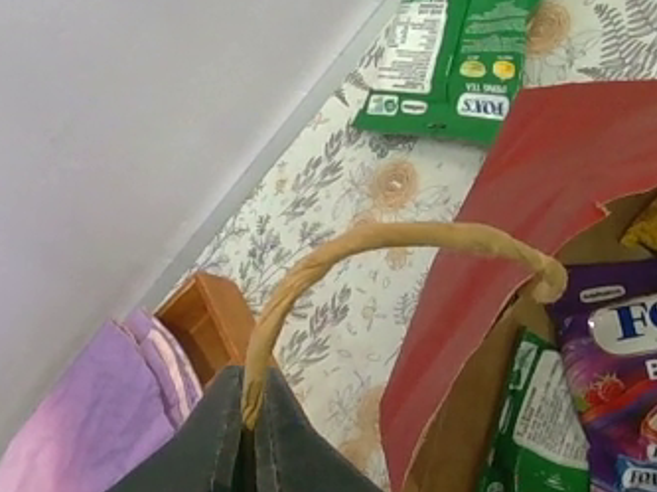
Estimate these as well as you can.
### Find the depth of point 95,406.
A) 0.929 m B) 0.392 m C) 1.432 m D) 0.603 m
D

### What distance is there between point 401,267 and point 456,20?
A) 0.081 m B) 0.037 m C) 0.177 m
C

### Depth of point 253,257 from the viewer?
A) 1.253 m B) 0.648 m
B

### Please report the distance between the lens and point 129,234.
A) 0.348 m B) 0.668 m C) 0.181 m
B

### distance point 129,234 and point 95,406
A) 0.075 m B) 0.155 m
B

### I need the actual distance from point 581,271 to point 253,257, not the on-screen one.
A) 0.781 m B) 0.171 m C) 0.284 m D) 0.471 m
C

